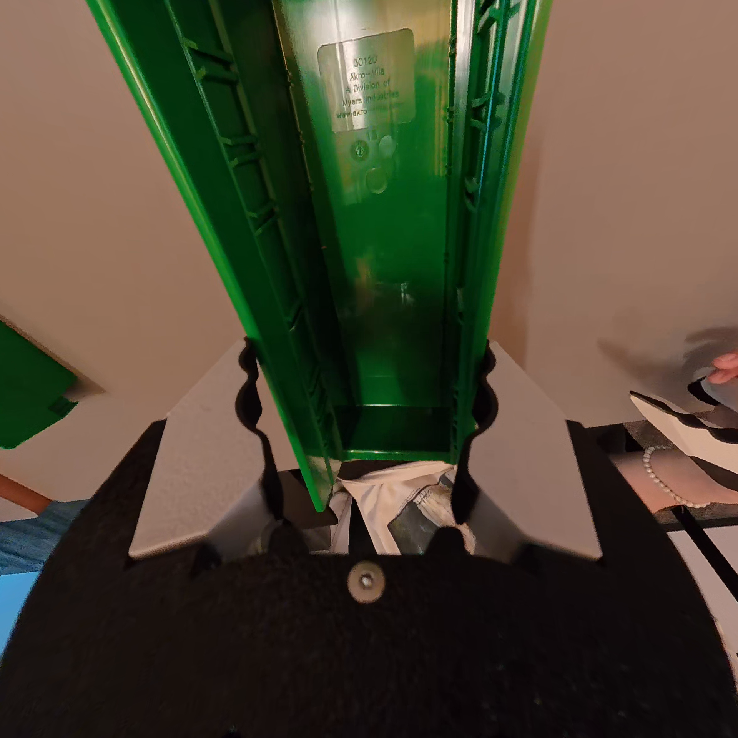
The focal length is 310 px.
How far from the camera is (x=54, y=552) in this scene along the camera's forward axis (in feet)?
0.19

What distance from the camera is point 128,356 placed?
0.34 meters

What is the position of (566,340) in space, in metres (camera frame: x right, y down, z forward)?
(0.197, -0.029, 0.309)

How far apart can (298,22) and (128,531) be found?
189mm

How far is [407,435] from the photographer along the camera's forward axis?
0.23 metres

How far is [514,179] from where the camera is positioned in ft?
0.30

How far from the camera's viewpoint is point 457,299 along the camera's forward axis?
15.3cm

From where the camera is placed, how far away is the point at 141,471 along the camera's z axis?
7.2 centimetres

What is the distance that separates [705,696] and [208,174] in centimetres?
15.9

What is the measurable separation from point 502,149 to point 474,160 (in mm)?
30

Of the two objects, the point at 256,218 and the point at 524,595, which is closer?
the point at 524,595

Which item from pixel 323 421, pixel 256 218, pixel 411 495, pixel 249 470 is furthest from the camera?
pixel 411 495

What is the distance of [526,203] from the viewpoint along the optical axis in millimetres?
231

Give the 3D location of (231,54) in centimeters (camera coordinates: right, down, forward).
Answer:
(-4.9, -11.1, 11.0)

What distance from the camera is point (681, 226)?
23.7 centimetres

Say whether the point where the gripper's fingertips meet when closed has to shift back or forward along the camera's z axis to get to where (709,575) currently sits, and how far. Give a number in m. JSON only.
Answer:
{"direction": "forward", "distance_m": 1.626}

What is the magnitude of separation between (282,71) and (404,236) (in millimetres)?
89

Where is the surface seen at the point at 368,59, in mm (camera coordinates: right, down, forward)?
(0, -131, 131)

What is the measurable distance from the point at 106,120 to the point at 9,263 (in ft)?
0.57

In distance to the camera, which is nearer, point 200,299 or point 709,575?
point 200,299

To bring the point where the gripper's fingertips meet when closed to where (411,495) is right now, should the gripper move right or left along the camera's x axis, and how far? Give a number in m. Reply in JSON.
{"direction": "right", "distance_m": 0.072}

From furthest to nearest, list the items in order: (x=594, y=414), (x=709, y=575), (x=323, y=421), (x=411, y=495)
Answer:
(x=709, y=575)
(x=411, y=495)
(x=594, y=414)
(x=323, y=421)

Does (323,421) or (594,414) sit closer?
(323,421)

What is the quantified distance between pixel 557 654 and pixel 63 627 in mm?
73

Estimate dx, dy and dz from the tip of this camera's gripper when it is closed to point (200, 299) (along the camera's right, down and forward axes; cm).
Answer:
(-16.0, -5.1, 14.1)

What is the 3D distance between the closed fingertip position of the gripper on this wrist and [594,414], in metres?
0.36

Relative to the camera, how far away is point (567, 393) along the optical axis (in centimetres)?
35.6
